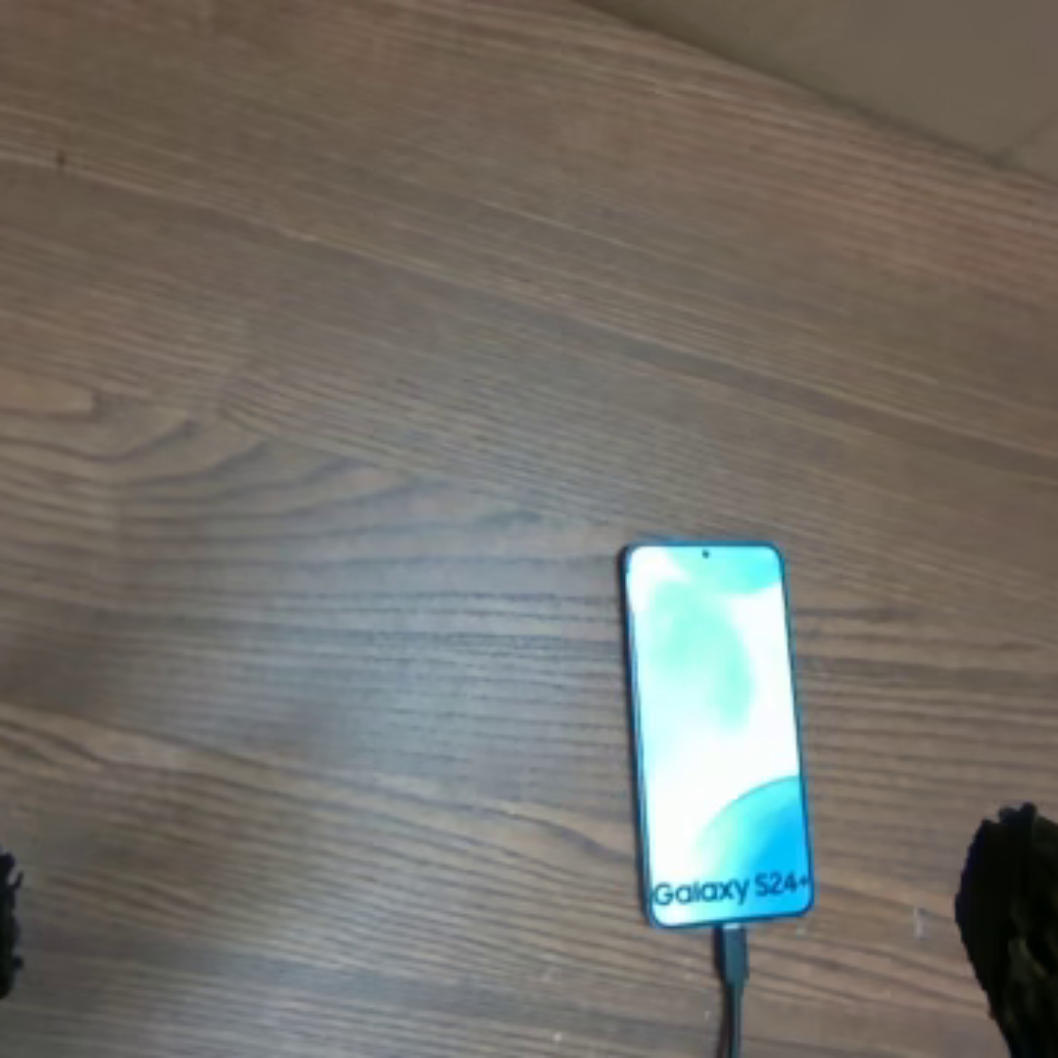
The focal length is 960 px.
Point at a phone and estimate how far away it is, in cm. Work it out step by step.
Position in the image: (724, 841)
Endpoints: (704, 543), (730, 921)
Span in pixels = sqrt((730 - 704)**2 + (921 - 543)**2) = 379 px
Physical span ~ 15.7 cm
Distance = focal length * physical span / span in pixels = 960 * 15.7 / 379 = 39.8 cm
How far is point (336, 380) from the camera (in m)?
0.399
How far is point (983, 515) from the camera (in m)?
0.467
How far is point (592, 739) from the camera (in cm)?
39.7
